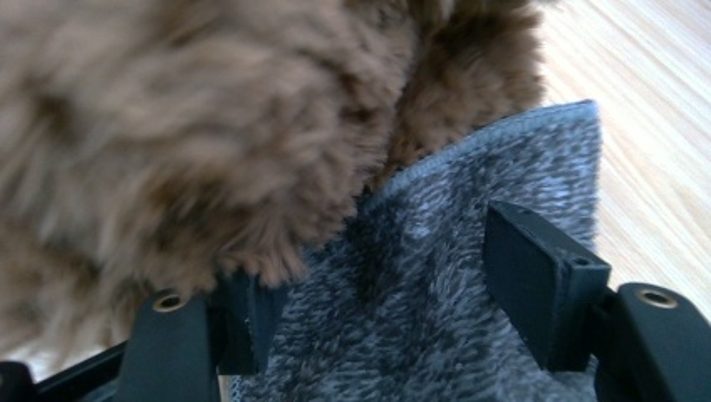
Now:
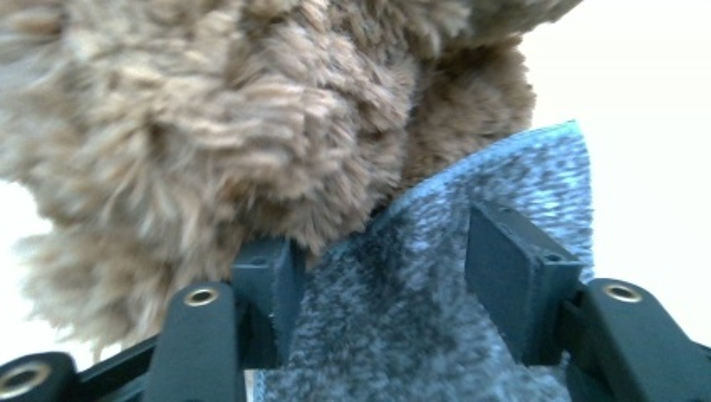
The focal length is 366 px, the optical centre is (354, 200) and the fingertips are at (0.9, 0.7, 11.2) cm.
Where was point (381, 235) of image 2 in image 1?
[374, 215]
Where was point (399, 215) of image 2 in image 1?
[397, 196]
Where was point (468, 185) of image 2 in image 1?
[473, 165]
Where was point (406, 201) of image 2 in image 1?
[405, 181]
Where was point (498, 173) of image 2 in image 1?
[507, 154]
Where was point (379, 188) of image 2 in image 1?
[369, 168]
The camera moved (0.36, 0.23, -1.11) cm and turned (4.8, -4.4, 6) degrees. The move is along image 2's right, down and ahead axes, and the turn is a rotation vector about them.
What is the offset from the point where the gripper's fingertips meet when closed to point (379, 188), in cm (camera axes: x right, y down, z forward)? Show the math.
Match in image 1: (369, 168)
Lens distortion: small
Corrected for the turn = (369, 168) rotated by (-4.8, 4.4, -6) degrees = (395, 196)
Disparity in x = 395 - 379 = 16 px
Pixels from centre = 395 - 354 = 41 px
Depth = (focal length * move right - pixels from centre * move ahead) / disparity = (366 * 0.36 - 41 * (-1.11)) / 16 = (131.76 - (-45.51)) / 16 = 177.27 / 16 = 11.1 cm
Right of the camera = (x - centre x) * depth / focal length = (379 - 354) * 11.1 / 366 = 0.8 cm
Down from the camera = (y - centre y) * depth / focal length = (188 - 200) * 11.1 / 366 = -0.4 cm
Offset = (right, down, depth) - fingertips = (0.8, -0.4, 11.1) - (0.9, 0.7, 11.2) = (-0.1, -1.1, -0.1) cm
Between the fingers? maybe
